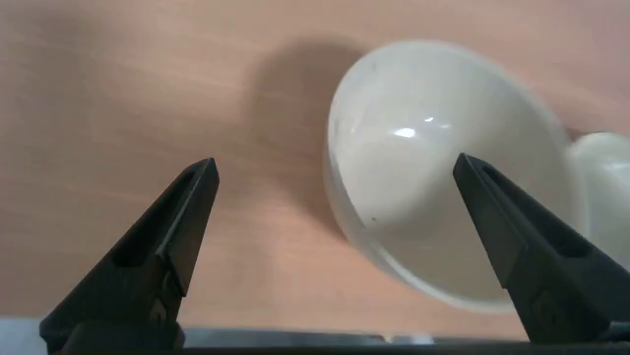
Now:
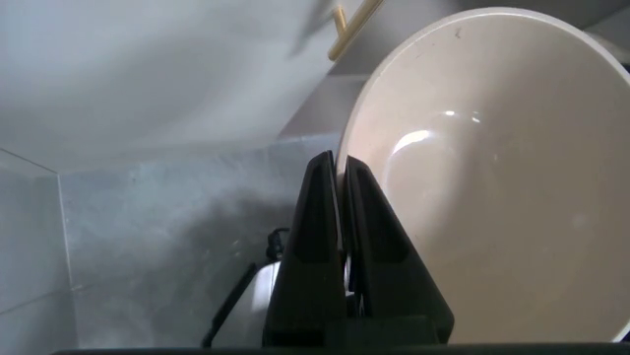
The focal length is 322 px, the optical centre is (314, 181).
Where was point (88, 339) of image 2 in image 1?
out of view
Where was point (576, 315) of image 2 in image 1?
out of view
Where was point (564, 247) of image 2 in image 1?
out of view
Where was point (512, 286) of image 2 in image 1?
out of view
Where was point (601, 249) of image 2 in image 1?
out of view
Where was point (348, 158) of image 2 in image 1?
on the gripper
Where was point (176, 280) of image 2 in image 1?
out of view
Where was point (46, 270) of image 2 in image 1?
out of view
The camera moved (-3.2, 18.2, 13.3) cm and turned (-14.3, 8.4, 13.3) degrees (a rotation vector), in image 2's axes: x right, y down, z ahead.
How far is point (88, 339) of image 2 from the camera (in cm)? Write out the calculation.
Match in image 1: out of view, so can't triangulate
Depth ≈ 65.2 cm
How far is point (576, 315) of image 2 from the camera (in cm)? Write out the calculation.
Match in image 1: out of view, so can't triangulate
Depth ≈ 14.3 cm
